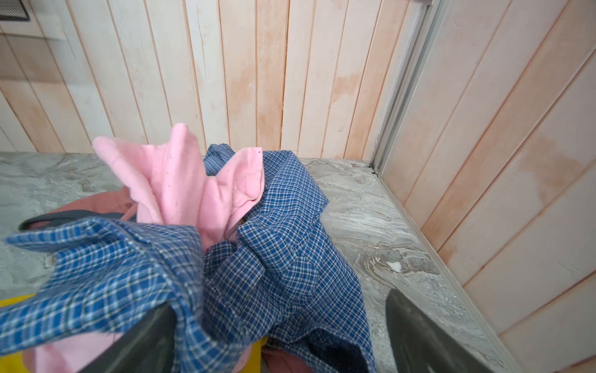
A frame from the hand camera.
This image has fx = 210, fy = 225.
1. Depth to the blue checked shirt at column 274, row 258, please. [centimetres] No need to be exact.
19 centimetres
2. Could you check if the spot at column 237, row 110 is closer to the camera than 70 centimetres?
yes
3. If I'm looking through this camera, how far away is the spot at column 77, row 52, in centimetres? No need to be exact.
43 centimetres
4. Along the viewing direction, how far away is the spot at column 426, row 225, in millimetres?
450 millimetres
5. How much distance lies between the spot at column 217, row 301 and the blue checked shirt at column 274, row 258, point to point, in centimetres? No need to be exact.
6 centimetres
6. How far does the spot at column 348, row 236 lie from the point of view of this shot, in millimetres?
369 millimetres
